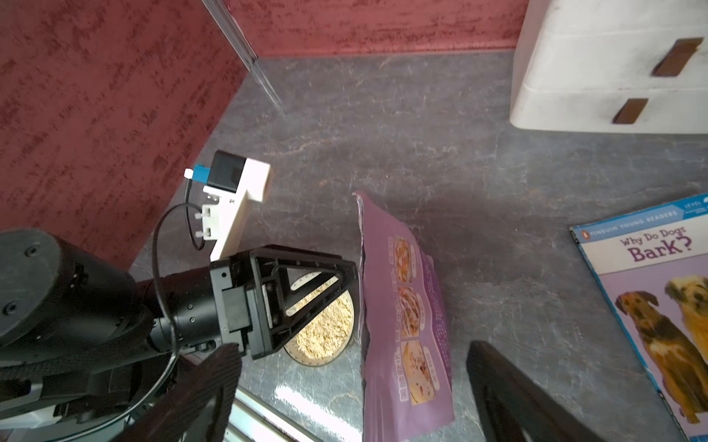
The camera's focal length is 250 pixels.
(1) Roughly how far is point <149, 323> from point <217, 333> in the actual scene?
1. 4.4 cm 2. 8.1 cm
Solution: 1
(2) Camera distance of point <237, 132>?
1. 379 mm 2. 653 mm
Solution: 2
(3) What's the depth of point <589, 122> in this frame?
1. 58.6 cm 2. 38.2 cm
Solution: 2
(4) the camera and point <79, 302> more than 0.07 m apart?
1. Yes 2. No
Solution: 1
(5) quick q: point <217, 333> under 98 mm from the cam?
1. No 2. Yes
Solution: 1
